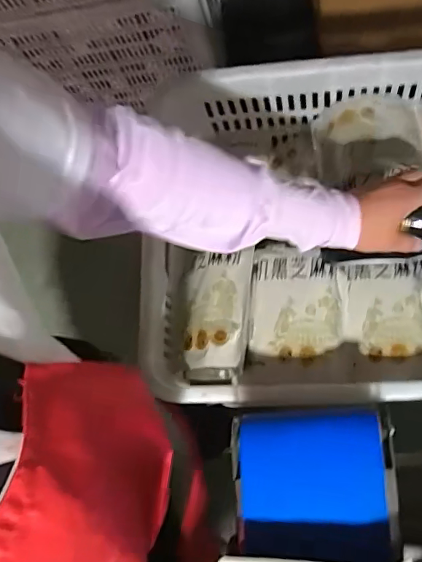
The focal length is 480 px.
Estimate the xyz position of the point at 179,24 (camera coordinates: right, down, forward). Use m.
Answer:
(-0.056, -0.555, 1.146)

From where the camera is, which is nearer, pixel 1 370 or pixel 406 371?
pixel 1 370

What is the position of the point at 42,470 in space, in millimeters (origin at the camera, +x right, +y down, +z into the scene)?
(-69, 81, 208)

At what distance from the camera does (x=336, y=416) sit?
44.6cm

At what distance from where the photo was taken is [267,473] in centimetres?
44.0

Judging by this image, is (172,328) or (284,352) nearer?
(284,352)

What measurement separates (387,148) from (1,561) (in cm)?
58.4

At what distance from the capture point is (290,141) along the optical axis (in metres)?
0.748

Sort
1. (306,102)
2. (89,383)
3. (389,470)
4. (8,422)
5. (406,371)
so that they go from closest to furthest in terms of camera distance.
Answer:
1. (8,422)
2. (89,383)
3. (389,470)
4. (406,371)
5. (306,102)

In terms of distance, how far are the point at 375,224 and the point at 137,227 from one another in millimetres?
226

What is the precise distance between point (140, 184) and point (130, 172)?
15 millimetres

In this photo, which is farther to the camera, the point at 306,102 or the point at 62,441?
the point at 306,102

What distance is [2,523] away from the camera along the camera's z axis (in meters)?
0.192

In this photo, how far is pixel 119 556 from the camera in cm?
26.1

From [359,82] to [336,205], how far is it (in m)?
0.271

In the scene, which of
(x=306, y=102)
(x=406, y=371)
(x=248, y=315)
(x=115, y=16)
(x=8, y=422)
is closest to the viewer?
(x=8, y=422)

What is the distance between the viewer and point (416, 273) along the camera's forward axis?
22.48 inches

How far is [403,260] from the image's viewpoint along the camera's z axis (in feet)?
1.836

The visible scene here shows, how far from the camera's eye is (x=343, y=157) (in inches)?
25.24

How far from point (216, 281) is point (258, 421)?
0.201m

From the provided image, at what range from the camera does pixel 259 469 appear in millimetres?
444

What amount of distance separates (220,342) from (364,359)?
0.174 metres

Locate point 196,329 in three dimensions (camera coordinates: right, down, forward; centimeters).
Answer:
(-1.4, 6.3, 59.7)
